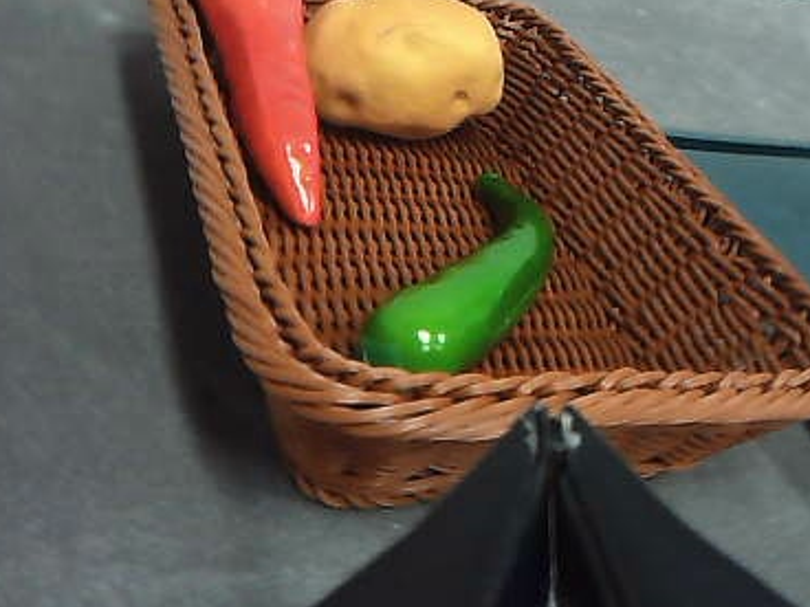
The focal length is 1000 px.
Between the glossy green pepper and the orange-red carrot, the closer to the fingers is the glossy green pepper.
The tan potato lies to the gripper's left.
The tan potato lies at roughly 16 inches from the camera.
